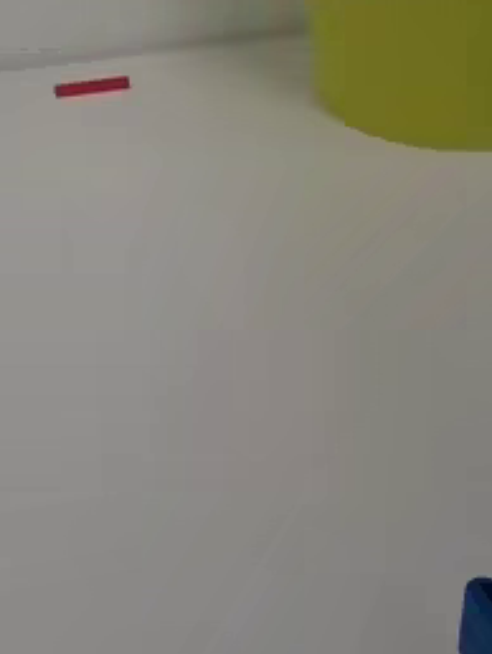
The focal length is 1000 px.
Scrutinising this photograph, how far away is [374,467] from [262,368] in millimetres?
65

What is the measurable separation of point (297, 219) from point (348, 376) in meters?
0.116

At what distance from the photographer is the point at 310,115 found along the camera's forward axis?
559mm

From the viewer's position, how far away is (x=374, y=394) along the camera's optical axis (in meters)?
0.377

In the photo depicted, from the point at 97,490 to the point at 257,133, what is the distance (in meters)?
0.269

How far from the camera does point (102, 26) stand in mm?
621

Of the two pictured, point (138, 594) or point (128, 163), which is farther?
point (128, 163)

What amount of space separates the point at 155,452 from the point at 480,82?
0.260 metres

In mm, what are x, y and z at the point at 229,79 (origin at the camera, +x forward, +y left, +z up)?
(598, 11, 147)

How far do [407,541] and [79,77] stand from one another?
0.395m

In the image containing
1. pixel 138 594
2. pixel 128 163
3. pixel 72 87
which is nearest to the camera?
pixel 138 594

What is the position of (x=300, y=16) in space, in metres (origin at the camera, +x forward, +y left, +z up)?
(0.643, -0.033, 0.197)

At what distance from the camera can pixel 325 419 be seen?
1.201ft

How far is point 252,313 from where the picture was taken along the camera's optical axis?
16.47 inches

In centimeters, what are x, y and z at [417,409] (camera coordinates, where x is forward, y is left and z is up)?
(36.9, -6.0, -3.0)

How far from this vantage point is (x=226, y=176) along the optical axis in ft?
1.671

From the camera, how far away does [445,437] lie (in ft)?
1.175

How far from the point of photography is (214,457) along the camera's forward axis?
13.77 inches

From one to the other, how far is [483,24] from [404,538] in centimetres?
26.5

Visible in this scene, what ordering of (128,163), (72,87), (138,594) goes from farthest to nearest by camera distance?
(72,87) > (128,163) > (138,594)

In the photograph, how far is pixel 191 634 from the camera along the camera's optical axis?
0.289 metres

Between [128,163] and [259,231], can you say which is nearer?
[259,231]

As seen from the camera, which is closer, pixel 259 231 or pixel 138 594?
pixel 138 594
